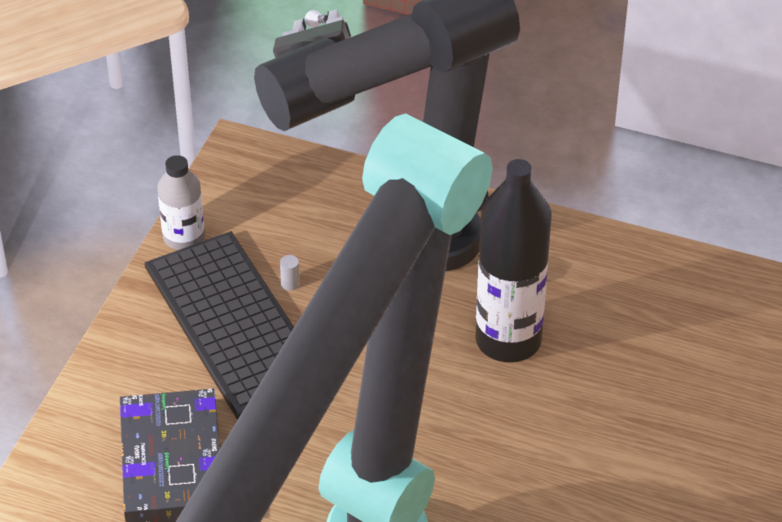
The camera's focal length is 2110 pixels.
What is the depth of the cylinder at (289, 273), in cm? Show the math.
True size ≈ 4.8 cm
Endpoints: (289, 255), (290, 289)
Size in the image = √((290 − 289)² + (289 − 255)²) = 34 px
Depth = focal length × true size / size in the image = 2110 × 4.8 / 34 = 297.9 cm
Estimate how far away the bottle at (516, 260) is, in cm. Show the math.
True size ≈ 8.6 cm
Endpoints: (479, 259), (548, 262)
Size in the image = √((548 − 479)² + (262 − 259)²) = 69 px
Depth = focal length × true size / size in the image = 2110 × 8.6 / 69 = 263.0 cm
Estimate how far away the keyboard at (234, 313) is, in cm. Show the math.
True size ≈ 13.4 cm
Endpoints: (189, 341), (271, 292)
Size in the image = √((271 − 189)² + (341 − 292)²) = 96 px
Depth = focal length × true size / size in the image = 2110 × 13.4 / 96 = 294.5 cm
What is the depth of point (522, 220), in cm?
258.3
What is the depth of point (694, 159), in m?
4.026
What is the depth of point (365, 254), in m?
2.144
